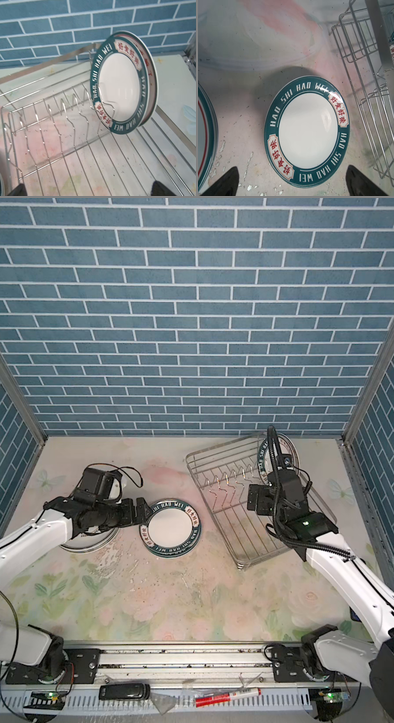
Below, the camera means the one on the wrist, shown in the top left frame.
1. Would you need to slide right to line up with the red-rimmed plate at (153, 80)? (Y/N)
Y.
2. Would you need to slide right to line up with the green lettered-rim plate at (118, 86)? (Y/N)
Y.
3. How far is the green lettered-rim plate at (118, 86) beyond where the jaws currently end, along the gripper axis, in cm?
~20.9 centimetres.
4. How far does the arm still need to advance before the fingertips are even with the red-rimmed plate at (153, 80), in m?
~0.132 metres.
